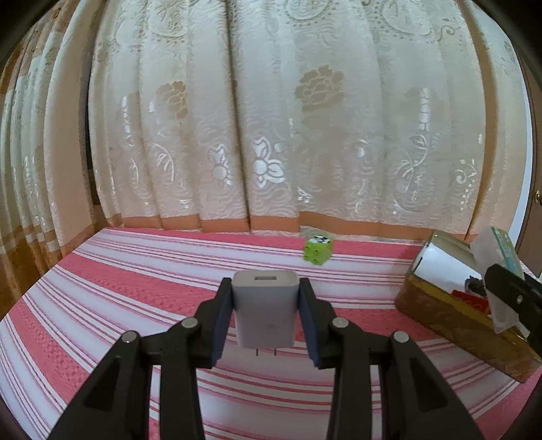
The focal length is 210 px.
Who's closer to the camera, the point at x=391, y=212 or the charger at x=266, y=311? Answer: I'd say the charger at x=266, y=311.
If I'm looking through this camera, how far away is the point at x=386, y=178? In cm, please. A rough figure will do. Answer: Its depth is about 32 centimetres.
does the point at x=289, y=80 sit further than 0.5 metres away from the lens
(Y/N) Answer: N.
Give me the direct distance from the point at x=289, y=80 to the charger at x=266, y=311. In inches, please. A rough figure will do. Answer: About 14 inches, straight-line.
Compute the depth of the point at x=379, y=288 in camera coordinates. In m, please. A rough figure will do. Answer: About 0.24 metres from the camera.
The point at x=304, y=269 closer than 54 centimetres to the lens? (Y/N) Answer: Y.
